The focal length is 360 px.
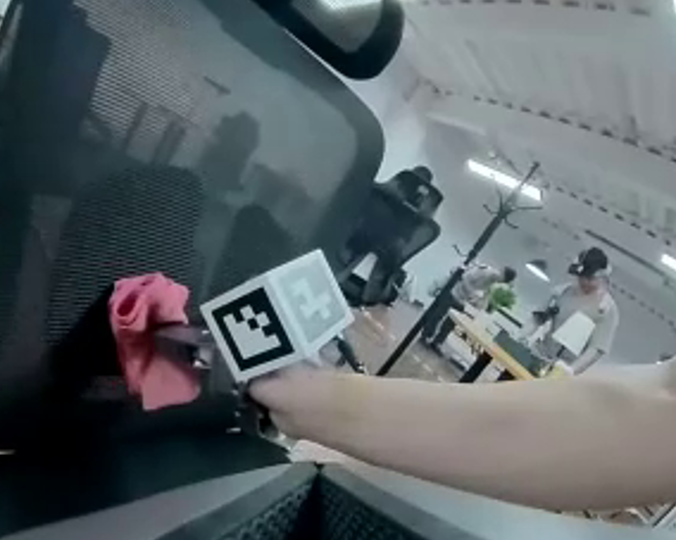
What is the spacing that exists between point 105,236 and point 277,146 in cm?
22.9

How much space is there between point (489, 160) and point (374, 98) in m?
1.63

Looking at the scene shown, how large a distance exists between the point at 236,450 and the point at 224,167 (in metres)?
0.38

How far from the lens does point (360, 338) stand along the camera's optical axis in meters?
2.92

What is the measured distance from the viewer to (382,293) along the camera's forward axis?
7.303ft

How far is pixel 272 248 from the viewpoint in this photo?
454 millimetres

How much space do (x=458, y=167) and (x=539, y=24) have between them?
2.56 metres

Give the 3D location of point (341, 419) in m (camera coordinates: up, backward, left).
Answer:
(-0.108, -0.246, -0.003)

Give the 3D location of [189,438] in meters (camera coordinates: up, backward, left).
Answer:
(-0.226, -0.427, 0.198)

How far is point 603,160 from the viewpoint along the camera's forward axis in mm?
2914

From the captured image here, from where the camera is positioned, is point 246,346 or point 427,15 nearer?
point 246,346

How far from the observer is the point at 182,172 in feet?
1.13

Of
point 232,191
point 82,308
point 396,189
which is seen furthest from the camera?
point 396,189

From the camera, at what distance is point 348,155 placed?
531 millimetres

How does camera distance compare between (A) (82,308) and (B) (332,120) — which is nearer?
(A) (82,308)

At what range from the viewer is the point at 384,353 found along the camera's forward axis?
9.738ft

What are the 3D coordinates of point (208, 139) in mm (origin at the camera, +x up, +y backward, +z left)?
(141, -360, 136)

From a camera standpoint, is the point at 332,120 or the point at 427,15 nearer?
the point at 332,120

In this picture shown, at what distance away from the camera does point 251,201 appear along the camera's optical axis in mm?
415

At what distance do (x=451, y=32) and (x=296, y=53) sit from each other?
3072 millimetres

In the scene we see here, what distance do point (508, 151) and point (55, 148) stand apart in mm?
4804

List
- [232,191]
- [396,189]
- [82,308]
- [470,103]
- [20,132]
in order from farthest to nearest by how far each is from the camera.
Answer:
1. [470,103]
2. [396,189]
3. [232,191]
4. [82,308]
5. [20,132]

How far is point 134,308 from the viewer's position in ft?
1.01
